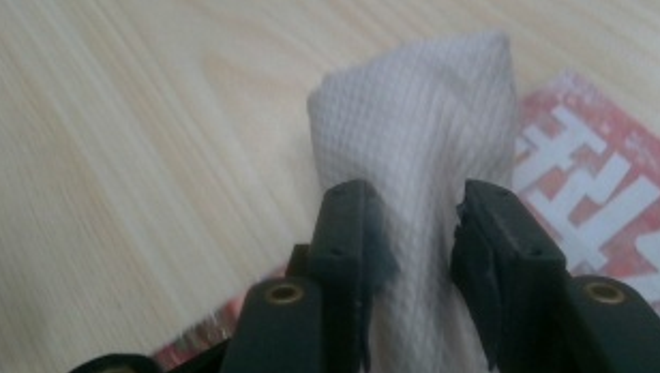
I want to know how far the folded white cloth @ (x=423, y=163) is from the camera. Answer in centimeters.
8.5 cm.
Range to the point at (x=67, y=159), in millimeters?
162 mm.
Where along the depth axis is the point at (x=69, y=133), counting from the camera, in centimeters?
16.7 cm.
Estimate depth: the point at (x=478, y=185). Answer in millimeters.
83 mm.
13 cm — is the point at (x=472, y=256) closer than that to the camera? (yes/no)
Yes.
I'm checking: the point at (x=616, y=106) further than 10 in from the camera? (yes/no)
No.
